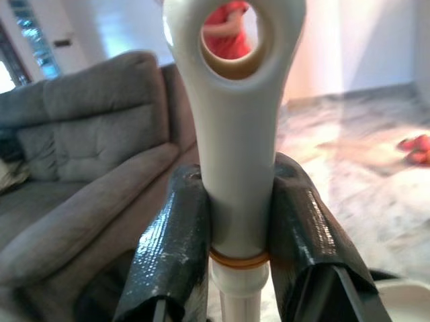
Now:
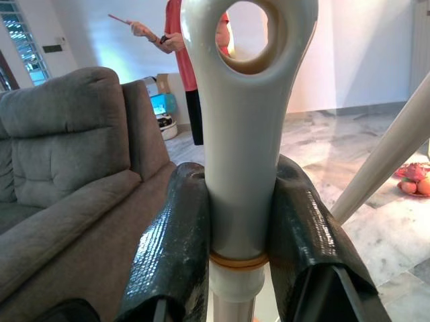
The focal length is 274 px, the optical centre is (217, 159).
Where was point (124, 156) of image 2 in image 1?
[165, 130]
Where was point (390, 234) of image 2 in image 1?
[401, 197]
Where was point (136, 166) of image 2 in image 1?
[176, 139]
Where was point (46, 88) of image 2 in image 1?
[93, 71]
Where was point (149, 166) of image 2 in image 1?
[186, 139]
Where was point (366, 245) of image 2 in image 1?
[380, 207]
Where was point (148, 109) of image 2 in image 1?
[182, 89]
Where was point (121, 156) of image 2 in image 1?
[163, 130]
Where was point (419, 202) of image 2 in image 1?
[428, 169]
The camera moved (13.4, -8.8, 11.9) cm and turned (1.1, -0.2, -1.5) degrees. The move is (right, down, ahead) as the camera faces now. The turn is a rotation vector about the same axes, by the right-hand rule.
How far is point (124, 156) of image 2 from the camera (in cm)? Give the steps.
Match in image 1: (165, 130)
Lens distortion: small
With the camera's turn undone = (165, 130) rotated by (-1.1, 0.2, 1.5) degrees = (167, 134)
Parallax in x = 167 - 124 = 43 px
Pixels from centre = 167 - 217 = -50 px
Depth = (focal length × move right - pixels from centre × move ahead) / parallax = (274 × 13.4 - (-50) × 11.9) / 43 = (3671.6 - (-595)) / 43 = 4266.6 / 43 = 99.2 cm
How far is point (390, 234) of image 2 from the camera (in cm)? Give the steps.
Match in image 1: (401, 197)
Lens distortion: small
With the camera's turn undone = (401, 197) rotated by (-1.1, 0.2, 1.5) degrees = (402, 207)
Parallax in y = 207 - 234 = -27 px
Pixels from centre = 207 - 159 = 48 px
Depth = (focal length × move down - pixels from centre × move ahead) / parallax = (274 × (-8.8) - 48 × 11.9) / (-27) = (-2411.2 - 571.2) / (-27) = -2982.4 / (-27) = 110.5 cm
